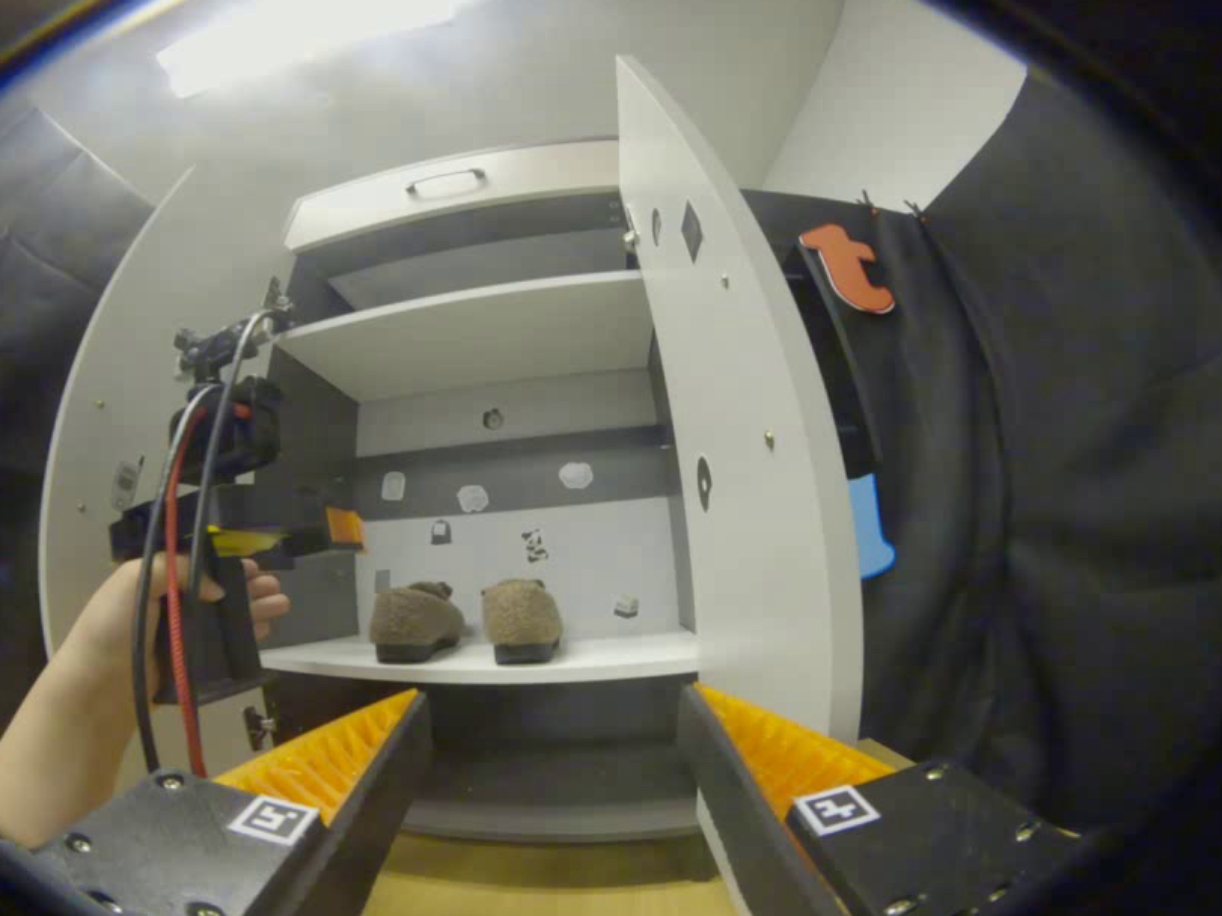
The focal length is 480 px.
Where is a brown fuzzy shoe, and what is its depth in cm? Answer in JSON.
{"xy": [522, 610], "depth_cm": 44.1}
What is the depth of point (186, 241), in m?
0.348
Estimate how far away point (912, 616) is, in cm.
69.3
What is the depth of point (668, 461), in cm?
67.6
